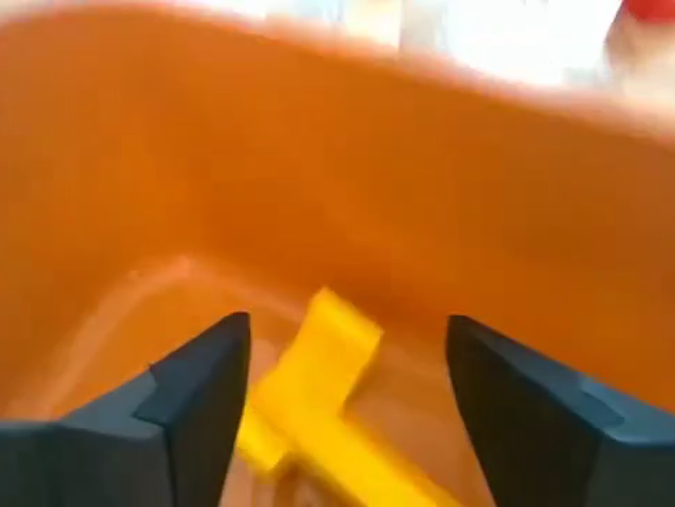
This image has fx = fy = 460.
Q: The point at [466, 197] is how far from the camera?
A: Approximately 136 mm
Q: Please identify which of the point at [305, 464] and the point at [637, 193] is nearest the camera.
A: The point at [637, 193]
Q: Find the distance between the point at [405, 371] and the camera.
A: Approximately 189 mm
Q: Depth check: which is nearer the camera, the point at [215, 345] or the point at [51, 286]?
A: The point at [215, 345]
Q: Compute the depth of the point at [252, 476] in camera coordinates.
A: Approximately 170 mm
